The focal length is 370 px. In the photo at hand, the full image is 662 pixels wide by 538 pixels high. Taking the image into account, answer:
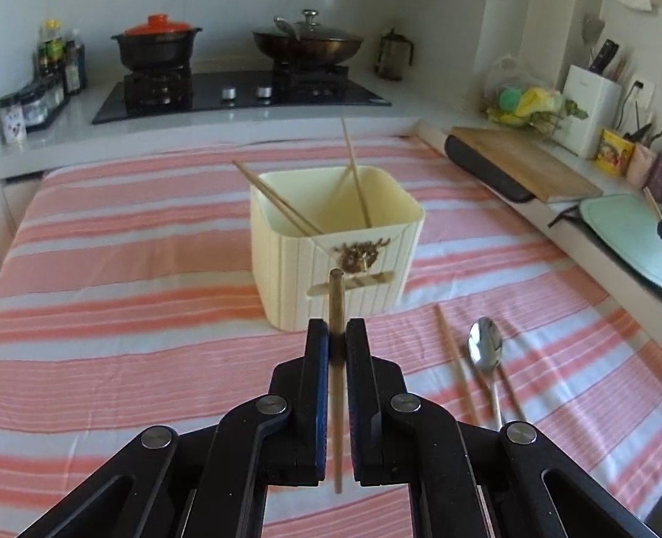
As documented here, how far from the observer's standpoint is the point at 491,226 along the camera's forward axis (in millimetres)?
596

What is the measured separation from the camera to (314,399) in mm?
80

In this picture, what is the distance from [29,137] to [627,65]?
1562 millimetres

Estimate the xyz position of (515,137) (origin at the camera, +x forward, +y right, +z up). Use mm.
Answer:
(791, 454, 312)

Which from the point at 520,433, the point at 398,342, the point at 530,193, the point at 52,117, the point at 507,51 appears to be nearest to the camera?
the point at 520,433

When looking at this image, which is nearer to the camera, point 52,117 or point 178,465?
point 178,465

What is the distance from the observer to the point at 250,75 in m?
1.017

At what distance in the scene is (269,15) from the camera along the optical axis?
1033 mm

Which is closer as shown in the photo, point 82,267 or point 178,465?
point 178,465

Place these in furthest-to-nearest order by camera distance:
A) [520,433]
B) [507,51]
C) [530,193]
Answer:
[507,51]
[530,193]
[520,433]

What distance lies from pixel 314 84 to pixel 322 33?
0.145 m

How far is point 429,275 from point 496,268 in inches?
4.52

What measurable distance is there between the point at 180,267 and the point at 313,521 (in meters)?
0.326

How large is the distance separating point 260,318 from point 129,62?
783 millimetres

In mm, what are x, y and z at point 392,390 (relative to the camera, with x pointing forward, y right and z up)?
(88, 15, -30)

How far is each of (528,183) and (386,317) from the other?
15.61 inches

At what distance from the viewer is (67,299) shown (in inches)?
14.33

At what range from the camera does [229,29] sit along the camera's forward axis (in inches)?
40.07

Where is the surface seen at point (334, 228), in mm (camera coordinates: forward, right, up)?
(436, 5, 47)

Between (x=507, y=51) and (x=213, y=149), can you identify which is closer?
(x=213, y=149)

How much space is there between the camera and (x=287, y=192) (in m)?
0.409

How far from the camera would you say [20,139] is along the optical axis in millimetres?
559

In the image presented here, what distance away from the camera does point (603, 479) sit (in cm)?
25.6
